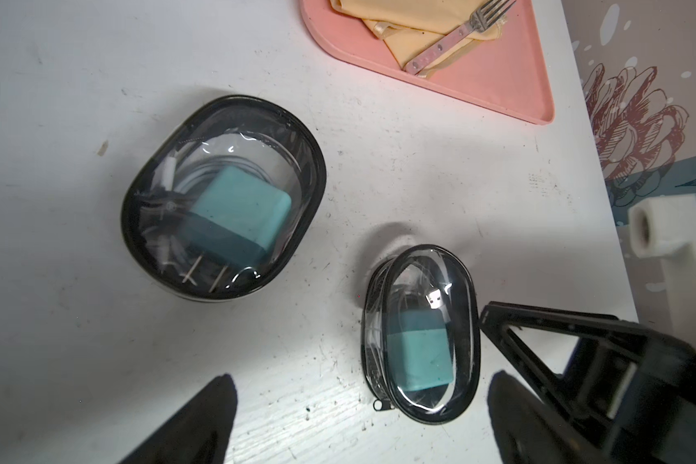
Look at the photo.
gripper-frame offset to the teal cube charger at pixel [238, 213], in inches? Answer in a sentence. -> The hand-frame displacement from the fingertips to the teal cube charger at pixel [238, 213] is 2.4 inches left, 1.3 inches up and 2.5 inches forward.
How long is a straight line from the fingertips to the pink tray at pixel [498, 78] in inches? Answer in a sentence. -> The pink tray at pixel [498, 78] is 15.4 inches away.
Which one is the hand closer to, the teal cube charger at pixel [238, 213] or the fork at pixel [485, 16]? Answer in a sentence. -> My pick is the teal cube charger.
